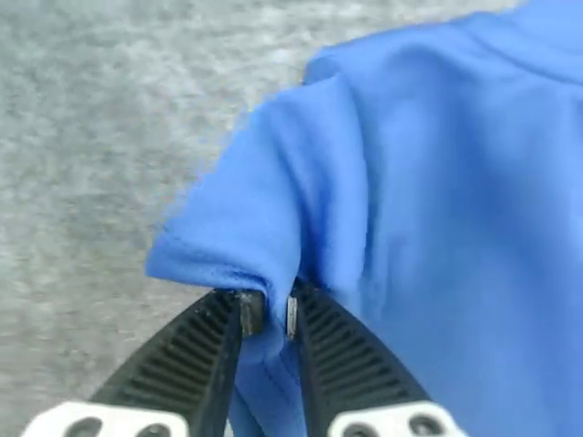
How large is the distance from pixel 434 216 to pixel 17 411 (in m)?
0.17

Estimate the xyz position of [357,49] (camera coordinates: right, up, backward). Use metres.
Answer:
(0.020, 0.052, -0.126)

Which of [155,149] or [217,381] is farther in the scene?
[155,149]

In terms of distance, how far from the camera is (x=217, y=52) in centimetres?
12.8

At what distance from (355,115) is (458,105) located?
33mm

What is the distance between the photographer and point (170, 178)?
5.40 inches

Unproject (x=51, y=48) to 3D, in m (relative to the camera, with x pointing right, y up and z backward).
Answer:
(-0.071, 0.050, -0.124)

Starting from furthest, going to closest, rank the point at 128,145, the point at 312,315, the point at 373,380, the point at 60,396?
the point at 60,396
the point at 128,145
the point at 312,315
the point at 373,380

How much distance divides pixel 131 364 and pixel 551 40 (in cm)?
14.7

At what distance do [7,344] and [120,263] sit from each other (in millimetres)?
51

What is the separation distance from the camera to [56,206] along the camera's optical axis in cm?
13.7

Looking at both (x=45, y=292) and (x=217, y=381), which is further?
(x=45, y=292)

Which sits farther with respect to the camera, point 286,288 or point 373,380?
point 286,288

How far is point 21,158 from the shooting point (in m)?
0.13

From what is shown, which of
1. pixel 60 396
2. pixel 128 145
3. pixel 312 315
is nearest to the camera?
pixel 312 315

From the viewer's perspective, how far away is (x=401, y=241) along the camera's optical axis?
14.2 centimetres

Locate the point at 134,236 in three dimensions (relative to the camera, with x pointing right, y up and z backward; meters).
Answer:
(-0.053, -0.006, -0.142)

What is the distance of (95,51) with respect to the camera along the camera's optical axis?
4.93 inches

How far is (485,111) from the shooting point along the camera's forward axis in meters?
0.13

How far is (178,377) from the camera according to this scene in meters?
0.09

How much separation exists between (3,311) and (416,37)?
0.16m

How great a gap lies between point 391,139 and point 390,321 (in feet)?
0.21

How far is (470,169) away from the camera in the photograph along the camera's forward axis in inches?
5.34
